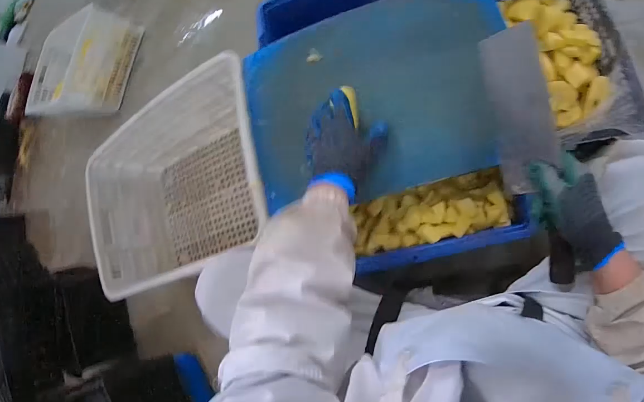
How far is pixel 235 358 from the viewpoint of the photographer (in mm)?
276

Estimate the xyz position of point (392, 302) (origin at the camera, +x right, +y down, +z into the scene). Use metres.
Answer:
(0.099, 0.145, 0.469)

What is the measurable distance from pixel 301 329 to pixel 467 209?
0.358 metres

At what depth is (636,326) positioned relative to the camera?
0.673ft

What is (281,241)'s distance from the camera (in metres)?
0.343

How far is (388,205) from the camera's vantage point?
0.602 meters

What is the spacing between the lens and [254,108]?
0.611m

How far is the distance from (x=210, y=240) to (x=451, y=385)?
35.84 inches

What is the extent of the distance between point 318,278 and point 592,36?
0.704m

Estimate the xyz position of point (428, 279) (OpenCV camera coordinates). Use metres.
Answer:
(0.160, 0.119, 0.490)

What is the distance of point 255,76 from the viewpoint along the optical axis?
2.006ft

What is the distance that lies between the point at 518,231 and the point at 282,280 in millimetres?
376

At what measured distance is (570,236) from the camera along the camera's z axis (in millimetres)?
284

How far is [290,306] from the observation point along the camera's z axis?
0.291m

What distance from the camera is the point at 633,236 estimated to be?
9.69 inches

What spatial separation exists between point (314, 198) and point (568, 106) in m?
0.558

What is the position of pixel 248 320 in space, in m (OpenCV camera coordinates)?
(-0.069, 0.103, 0.291)
